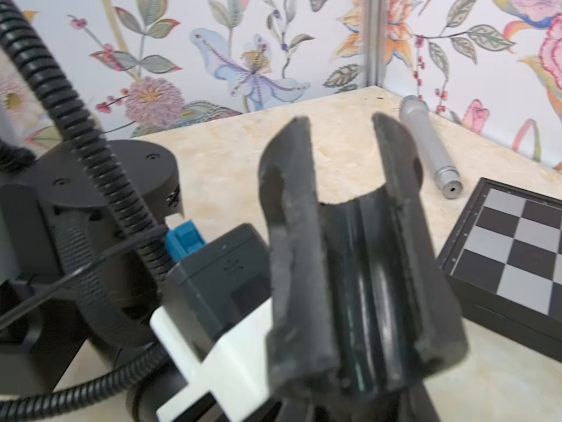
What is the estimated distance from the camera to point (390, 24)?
69.3cm

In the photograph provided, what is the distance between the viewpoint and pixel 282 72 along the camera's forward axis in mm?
713

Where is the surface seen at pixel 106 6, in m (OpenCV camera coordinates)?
(-0.244, -0.277, 0.574)

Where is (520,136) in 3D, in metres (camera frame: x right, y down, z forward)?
(0.372, -0.107, 0.502)

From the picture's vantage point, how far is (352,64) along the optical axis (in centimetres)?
76.2

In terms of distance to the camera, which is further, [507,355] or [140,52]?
[140,52]

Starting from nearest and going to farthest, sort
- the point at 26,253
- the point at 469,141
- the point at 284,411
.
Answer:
the point at 284,411 < the point at 26,253 < the point at 469,141

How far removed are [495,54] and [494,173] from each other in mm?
191

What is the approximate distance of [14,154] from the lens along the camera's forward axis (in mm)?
192

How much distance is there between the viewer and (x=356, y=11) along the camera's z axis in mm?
707

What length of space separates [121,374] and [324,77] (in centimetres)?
66.8

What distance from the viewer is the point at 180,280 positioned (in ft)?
0.413

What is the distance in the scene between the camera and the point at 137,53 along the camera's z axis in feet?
2.018

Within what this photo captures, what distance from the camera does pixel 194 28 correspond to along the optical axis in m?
0.625

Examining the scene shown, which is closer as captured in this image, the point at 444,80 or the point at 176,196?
the point at 176,196

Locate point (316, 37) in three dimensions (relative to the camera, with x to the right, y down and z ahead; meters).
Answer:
(0.073, -0.321, 0.705)

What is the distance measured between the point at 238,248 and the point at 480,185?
0.328m

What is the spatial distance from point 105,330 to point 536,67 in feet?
1.841

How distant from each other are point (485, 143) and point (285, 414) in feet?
1.792

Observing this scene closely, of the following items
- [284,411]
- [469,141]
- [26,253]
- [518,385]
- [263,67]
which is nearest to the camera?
[284,411]

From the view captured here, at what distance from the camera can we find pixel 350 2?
694 millimetres

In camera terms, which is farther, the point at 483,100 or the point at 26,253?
the point at 483,100

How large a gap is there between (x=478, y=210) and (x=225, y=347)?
303 millimetres
